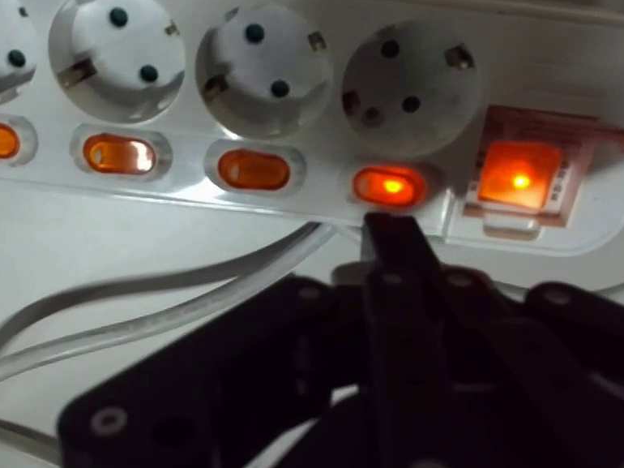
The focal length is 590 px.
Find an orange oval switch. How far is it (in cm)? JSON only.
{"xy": [252, 170], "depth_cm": 18.5}
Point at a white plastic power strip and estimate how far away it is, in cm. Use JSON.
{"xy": [558, 58], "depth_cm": 16.7}
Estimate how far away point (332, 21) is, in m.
0.17
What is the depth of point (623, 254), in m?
0.25
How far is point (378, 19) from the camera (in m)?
0.17
